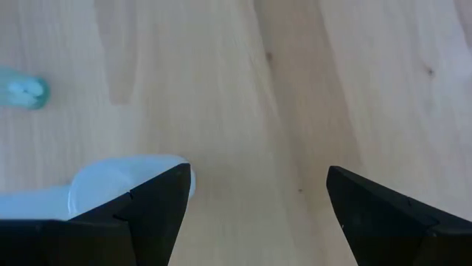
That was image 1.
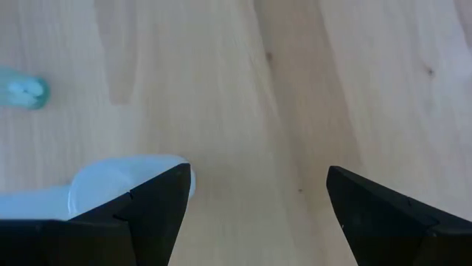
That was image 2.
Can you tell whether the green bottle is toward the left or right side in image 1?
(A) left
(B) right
(A)

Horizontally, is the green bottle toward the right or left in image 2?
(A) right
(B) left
(B)

